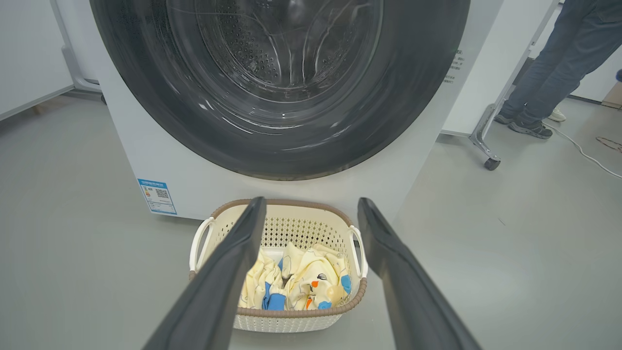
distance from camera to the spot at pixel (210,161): 0.430 m
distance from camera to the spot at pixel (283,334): 0.437 m
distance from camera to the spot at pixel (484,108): 1.053 m
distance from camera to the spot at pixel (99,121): 0.931 m
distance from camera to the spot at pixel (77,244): 0.517 m
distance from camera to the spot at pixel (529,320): 0.513 m
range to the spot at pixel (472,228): 0.726 m
